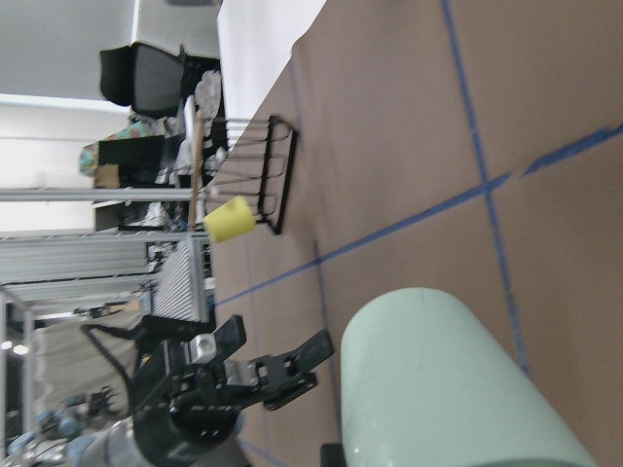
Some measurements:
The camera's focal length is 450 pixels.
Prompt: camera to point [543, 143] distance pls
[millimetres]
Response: Roughly 396 millimetres.

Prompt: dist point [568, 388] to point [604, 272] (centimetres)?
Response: Roughly 10.8 centimetres.

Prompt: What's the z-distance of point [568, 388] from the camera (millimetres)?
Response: Roughly 387 millimetres.

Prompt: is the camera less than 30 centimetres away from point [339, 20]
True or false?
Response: False.

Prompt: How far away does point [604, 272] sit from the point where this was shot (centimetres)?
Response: Roughly 35.5 centimetres.

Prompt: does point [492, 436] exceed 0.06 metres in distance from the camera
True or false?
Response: True.

